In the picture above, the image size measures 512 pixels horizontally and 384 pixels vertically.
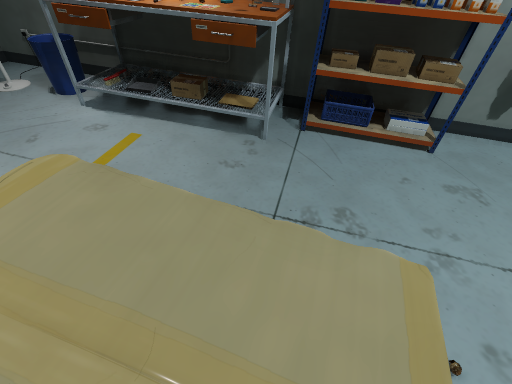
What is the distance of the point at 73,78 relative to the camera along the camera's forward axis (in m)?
2.311

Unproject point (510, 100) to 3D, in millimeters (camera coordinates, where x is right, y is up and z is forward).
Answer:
(2108, 758, 2175)

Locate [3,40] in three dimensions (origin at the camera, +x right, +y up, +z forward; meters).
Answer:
(-2.990, 1.794, 3.110)

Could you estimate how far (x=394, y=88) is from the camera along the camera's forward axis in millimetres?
2345

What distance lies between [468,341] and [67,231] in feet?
4.779

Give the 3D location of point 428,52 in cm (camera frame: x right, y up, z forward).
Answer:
(139.0, 112.4, 211.6)

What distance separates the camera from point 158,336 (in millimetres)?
182

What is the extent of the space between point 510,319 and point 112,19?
9.623 feet

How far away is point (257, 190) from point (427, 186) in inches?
46.99

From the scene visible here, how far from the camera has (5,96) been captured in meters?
2.540

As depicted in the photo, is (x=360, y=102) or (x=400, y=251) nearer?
(x=400, y=251)

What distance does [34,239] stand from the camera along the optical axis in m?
0.235

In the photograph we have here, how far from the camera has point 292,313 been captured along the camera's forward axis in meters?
0.199

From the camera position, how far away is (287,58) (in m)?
2.365

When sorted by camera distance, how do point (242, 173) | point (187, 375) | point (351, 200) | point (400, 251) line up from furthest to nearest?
point (242, 173) > point (351, 200) > point (400, 251) > point (187, 375)

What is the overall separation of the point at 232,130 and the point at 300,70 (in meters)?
0.883

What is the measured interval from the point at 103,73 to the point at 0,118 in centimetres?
93.0

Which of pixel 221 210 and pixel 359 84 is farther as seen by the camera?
pixel 359 84

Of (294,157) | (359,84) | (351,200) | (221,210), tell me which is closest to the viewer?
(221,210)

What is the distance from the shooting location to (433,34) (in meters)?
2.036

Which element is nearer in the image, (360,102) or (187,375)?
(187,375)

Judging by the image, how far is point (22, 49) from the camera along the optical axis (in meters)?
3.120

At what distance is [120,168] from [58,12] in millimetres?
1286
